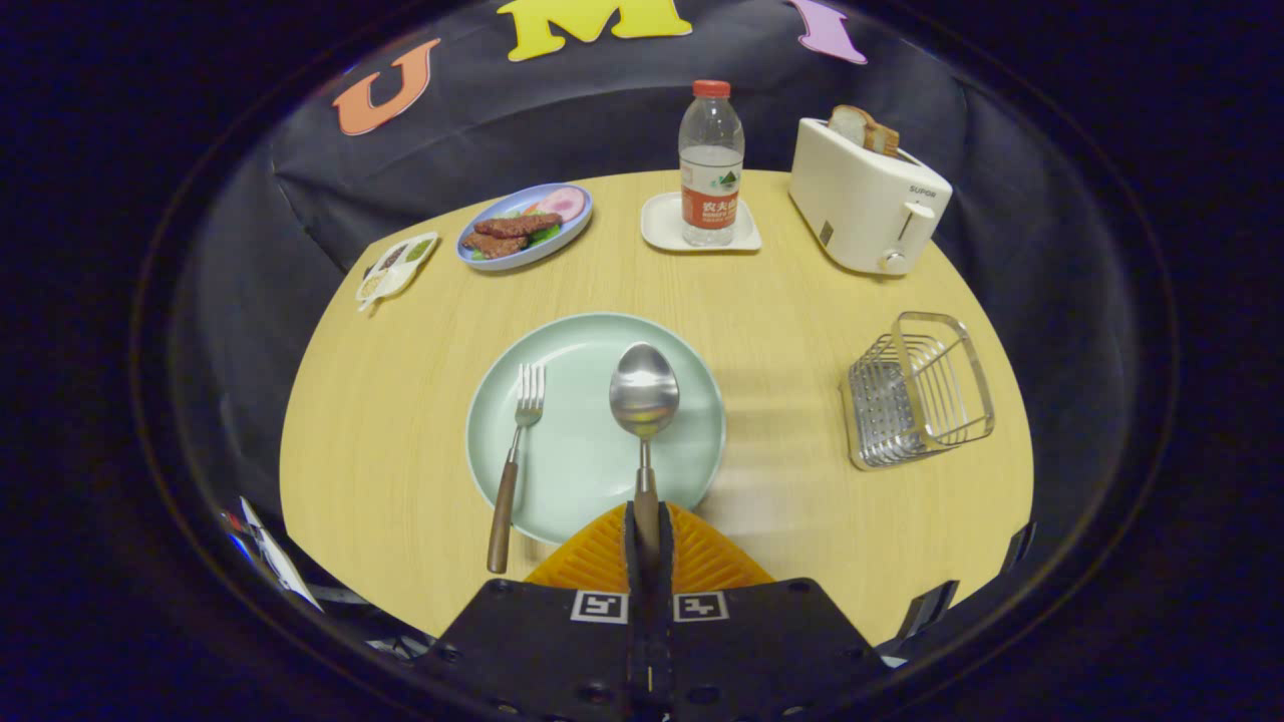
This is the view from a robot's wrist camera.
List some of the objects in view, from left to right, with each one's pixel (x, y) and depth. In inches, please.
brown meat piece: [493, 248]; 13.8 in
blue oval plate: [519, 201]; 16.8 in
brown meat piece: [522, 226]; 14.2 in
fork with brown handle: [531, 378]; 10.9 in
light green plate: [576, 464]; 9.3 in
white square tray: [661, 217]; 15.1 in
plastic water bottle: [710, 141]; 8.1 in
white toaster: [869, 211]; 8.7 in

